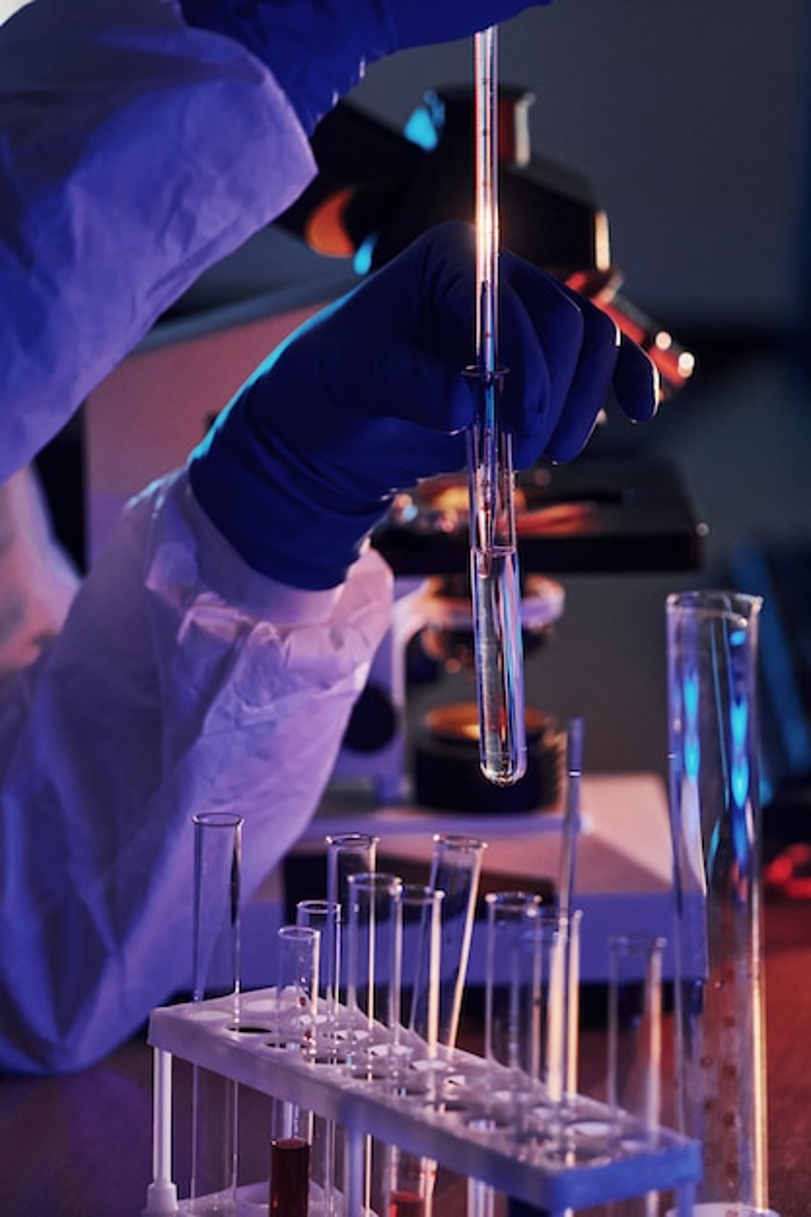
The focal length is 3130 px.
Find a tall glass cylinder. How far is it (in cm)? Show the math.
Pixel: (720, 889)
Edges: (708, 591), (726, 1204)
Size in the image = sqrt((726 - 708)^2 + (1204 - 591)^2) = 613 px
True size: about 18.7 cm
Distance from the camera = focal length * true size / size in the image = 3130 * 18.7 / 613 = 95.5 cm
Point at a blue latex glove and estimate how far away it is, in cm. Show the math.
Pixel: (401, 405)
Edges: (203, 506), (596, 308)
Size in the image = sqrt((596 - 203)^2 + (506 - 308)^2) = 440 px
True size: about 15.4 cm
Distance from the camera = focal length * true size / size in the image = 3130 * 15.4 / 440 = 109.5 cm
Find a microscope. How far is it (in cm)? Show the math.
Pixel: (436, 512)
Edges: (471, 92), (494, 809)
Size in the image = sqrt((494 - 471)^2 + (809 - 92)^2) = 717 px
True size: about 31.7 cm
Distance from the camera = focal length * true size / size in the image = 3130 * 31.7 / 717 = 138.4 cm
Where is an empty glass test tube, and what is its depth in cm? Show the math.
Pixel: (456, 920)
Edges: (450, 1046), (459, 834)
Size in the image = sqrt((459 - 450)^2 + (1046 - 834)^2) = 212 px
True size: about 6.3 cm
Distance from the camera = focal length * true size / size in the image = 3130 * 6.3 / 212 = 93.0 cm
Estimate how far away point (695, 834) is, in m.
0.959
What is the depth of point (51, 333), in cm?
104.7
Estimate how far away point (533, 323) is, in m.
1.025
